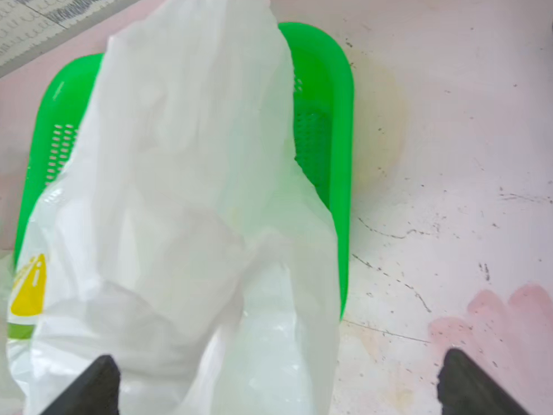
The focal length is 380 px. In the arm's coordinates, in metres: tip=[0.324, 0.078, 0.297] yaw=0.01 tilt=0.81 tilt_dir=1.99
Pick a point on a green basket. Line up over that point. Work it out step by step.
Green basket: at (322, 67)
Spot straight below the gripper: (394, 299)
Offset right in the picture ≈ -0.037 m
Offset up in the picture ≈ 0.180 m
Picture right, in the arm's axes = (cos(yaw), sin(yaw)) = (cos(0.01), sin(0.01)) = (1.000, 0.010)
Picture up, in the arm's axes = (-sin(yaw), cos(yaw)) = (-0.010, 1.000)
Move = offset right · picture right + offset up · picture up = -0.037 · (1.000, 0.010) + 0.180 · (-0.010, 1.000) = (-0.039, 0.180) m
Target = tip + move = (0.324, 0.078) + (-0.039, 0.180) = (0.285, 0.258) m
Distance to move = √((-0.039)² + 0.180²) = 0.184 m
Lined up before moving (within 0.02 m)? 0.184 ≥ 0.02, so no
